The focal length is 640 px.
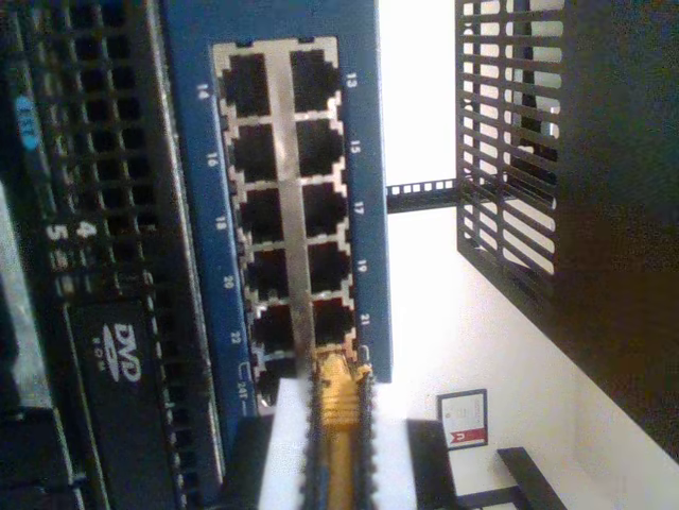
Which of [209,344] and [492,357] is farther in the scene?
[492,357]

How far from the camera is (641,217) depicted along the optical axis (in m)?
0.310

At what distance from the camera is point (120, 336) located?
13.5 cm

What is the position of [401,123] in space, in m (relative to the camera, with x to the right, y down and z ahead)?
(0.075, -0.178, 0.890)

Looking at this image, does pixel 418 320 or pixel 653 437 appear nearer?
pixel 653 437

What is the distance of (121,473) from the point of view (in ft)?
0.477

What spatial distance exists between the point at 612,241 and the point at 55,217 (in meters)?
0.288

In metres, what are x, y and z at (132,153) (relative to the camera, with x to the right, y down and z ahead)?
(-0.041, -0.019, 0.125)

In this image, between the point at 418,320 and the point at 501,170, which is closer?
the point at 501,170

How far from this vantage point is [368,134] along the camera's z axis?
0.466 ft

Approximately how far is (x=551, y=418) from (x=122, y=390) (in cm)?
347.3

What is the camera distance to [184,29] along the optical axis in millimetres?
128

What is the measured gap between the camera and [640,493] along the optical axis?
296.1 cm

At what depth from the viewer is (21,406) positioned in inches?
5.28

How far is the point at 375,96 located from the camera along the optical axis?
5.49 inches

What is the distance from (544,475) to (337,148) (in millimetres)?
3615

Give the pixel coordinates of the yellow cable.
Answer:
(341,410)

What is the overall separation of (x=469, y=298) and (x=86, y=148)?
297.7 centimetres
